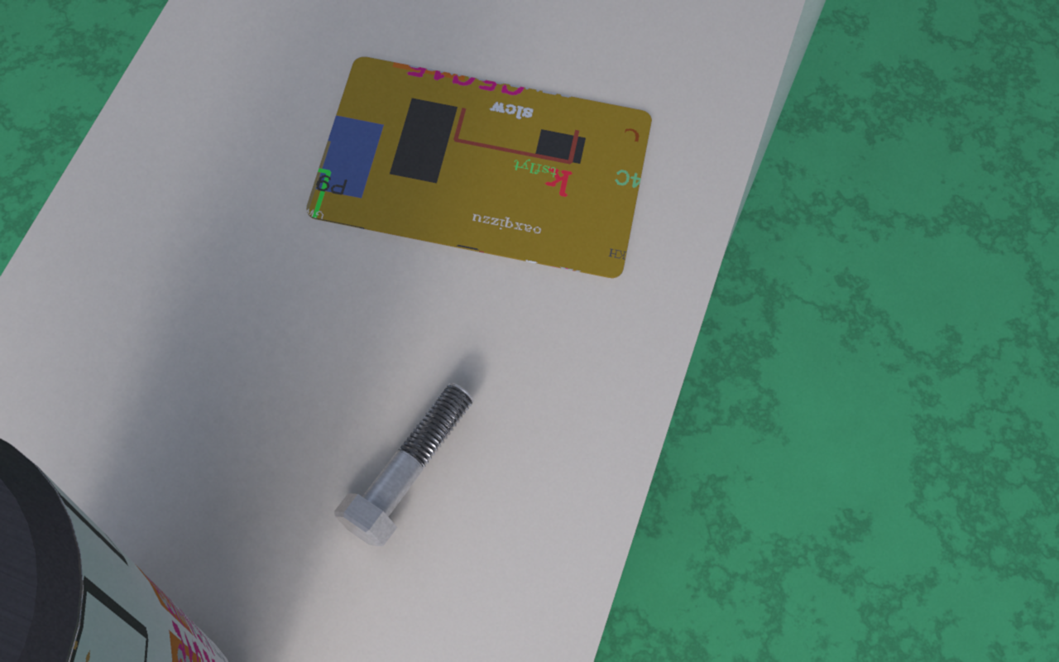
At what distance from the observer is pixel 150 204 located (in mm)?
325

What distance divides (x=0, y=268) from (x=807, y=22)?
29.28 inches

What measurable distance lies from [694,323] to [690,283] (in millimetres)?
12

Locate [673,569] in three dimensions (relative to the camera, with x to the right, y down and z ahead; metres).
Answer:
(0.106, 0.176, 0.903)

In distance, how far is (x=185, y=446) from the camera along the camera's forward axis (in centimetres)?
29.7

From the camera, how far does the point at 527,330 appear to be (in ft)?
1.031

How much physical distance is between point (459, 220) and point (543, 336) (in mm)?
40

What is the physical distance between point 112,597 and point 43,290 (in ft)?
0.546

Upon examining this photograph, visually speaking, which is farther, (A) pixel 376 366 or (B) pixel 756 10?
(B) pixel 756 10

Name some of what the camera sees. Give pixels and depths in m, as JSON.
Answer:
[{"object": "bolt", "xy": [402, 470], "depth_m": 0.287}]

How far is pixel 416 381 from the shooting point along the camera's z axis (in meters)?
0.307

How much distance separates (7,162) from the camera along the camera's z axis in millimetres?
1022

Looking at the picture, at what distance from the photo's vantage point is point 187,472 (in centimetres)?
29.4

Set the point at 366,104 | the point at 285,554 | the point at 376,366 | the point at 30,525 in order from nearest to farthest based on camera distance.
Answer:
the point at 30,525 < the point at 285,554 < the point at 376,366 < the point at 366,104

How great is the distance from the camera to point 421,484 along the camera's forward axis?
0.971ft

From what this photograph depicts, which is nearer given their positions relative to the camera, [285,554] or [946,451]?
[285,554]

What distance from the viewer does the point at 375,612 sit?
0.282m

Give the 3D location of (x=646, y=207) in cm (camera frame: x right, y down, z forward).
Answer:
(3.2, -3.4, 33.1)
